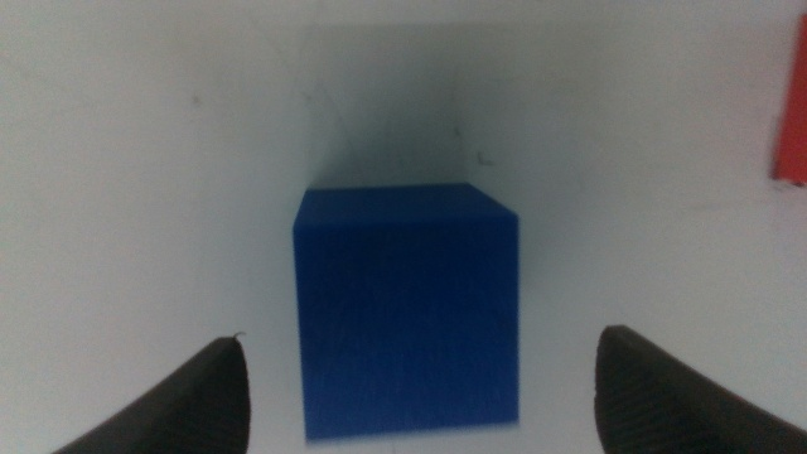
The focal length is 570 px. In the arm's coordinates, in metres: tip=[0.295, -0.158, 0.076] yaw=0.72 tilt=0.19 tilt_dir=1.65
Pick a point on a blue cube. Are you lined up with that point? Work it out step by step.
Blue cube: pixel (406, 309)
Where the gripper would land: (426, 363)
Error right in the picture ≈ -0.004 m
Error up in the picture ≈ 0.013 m
Picture right, in the arm's axes = (cos(yaw), sin(yaw)) = (cos(0.72), sin(0.72)) = (0.752, 0.659)
Picture up, in the arm's axes = (-sin(yaw), cos(yaw)) = (-0.659, 0.752)
Move = error right * picture right + error up * picture up = -0.004 * (0.752, 0.659) + 0.013 * (-0.659, 0.752) = (-0.012, 0.007) m
Goal = tip + move = (0.295, -0.158) + (-0.012, 0.007) = (0.283, -0.151) m
Distance to move = sqrt((-0.012)^2 + 0.007^2) = 0.014 m
Lined up (within 0.02 m)? 0.014 < 0.02, so yes
